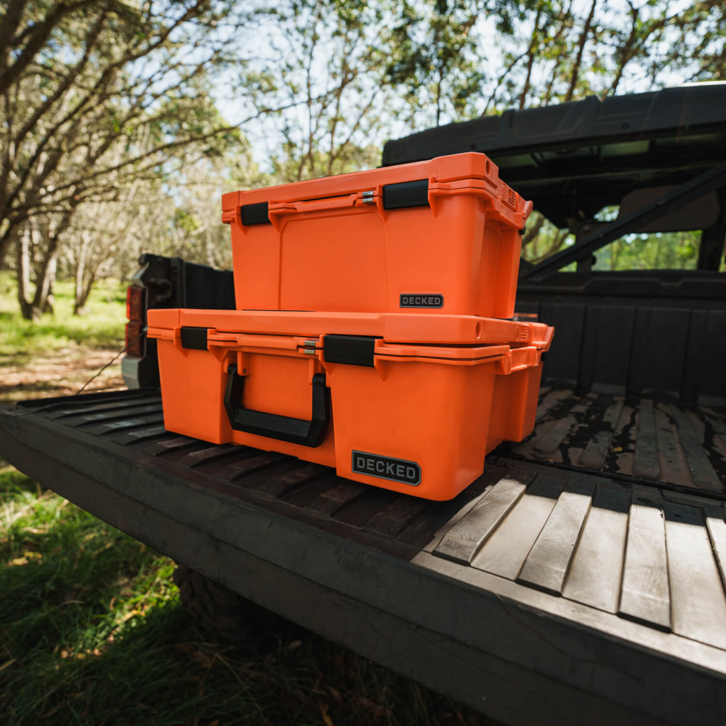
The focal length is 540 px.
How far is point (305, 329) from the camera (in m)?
0.72
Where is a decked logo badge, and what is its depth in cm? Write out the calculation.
Pixel: (387, 467)
Opposite edges: (353, 460), (420, 476)
Span in pixels = √((420 - 353)² + (476 - 460)²) = 69 px
Real span ≈ 8.7 cm
Depth = focal length · real span / span in pixels = 540 · 8.7 / 69 = 68.1 cm
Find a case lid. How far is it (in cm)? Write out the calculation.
Pixel: (355, 325)
Opposite edges: (149, 319), (553, 331)
Span in pixels = √((553 - 149)² + (331 - 319)²) = 404 px
Real span ≈ 52.5 cm
Depth = focal length · real span / span in pixels = 540 · 52.5 / 404 = 70.2 cm
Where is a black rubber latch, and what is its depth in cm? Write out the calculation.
Pixel: (349, 350)
Opposite edges: (323, 347), (373, 351)
Span in pixels = √((373 - 323)² + (351 - 347)²) = 50 px
Real span ≈ 6.2 cm
Depth = focal length · real span / span in pixels = 540 · 6.2 / 50 = 67.0 cm
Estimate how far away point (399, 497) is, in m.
0.68
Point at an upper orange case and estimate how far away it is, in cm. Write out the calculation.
Pixel: (381, 240)
Opposite edges: (233, 249), (521, 234)
Span in pixels = √((521 - 233)² + (249 - 234)²) = 288 px
Real span ≈ 41.8 cm
Depth = focal length · real span / span in pixels = 540 · 41.8 / 288 = 78.4 cm
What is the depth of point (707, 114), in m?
1.12
